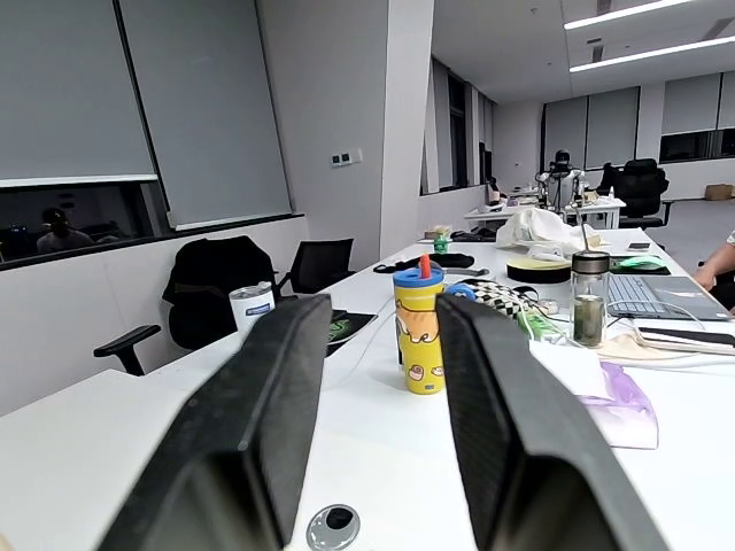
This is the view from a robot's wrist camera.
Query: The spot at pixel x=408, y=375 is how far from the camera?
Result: approximately 61.3 cm
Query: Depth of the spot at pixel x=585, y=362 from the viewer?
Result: approximately 50.0 cm
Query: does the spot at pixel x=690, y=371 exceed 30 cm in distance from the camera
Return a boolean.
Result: true
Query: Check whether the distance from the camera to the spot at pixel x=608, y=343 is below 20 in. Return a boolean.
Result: false
